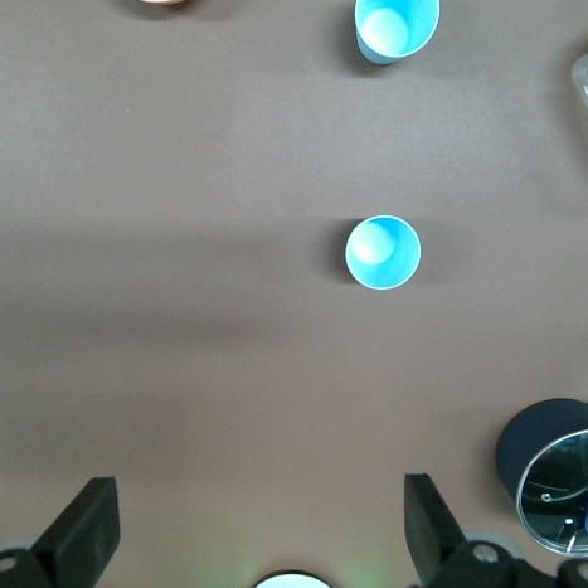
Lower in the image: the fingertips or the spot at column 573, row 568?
The spot at column 573, row 568.
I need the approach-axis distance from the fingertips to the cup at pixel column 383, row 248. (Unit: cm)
41.8 centimeters.
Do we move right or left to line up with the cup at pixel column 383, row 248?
Right.
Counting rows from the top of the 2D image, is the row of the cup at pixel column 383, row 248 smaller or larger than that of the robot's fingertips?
Smaller.
